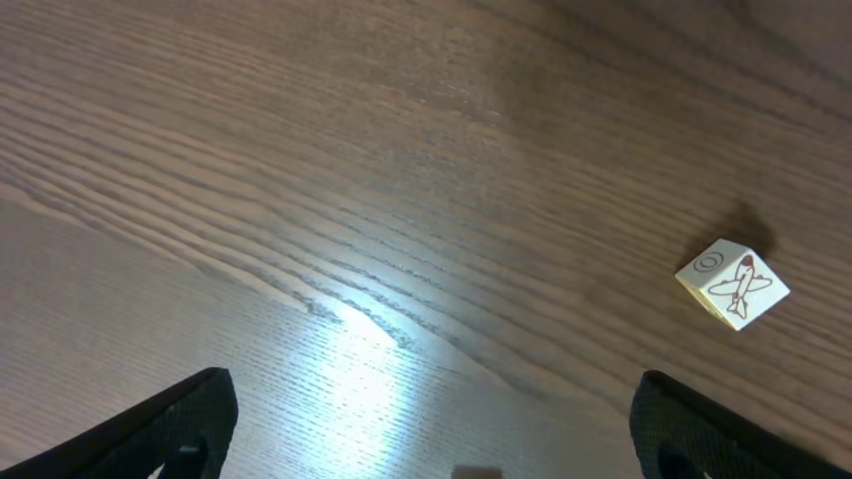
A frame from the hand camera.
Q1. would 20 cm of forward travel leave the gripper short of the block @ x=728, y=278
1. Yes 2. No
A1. 2

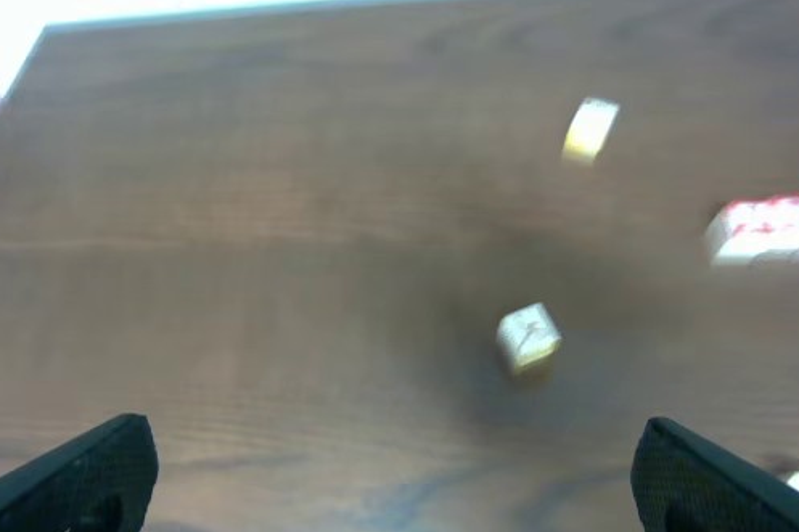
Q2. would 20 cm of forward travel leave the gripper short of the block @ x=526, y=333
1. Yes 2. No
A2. 1

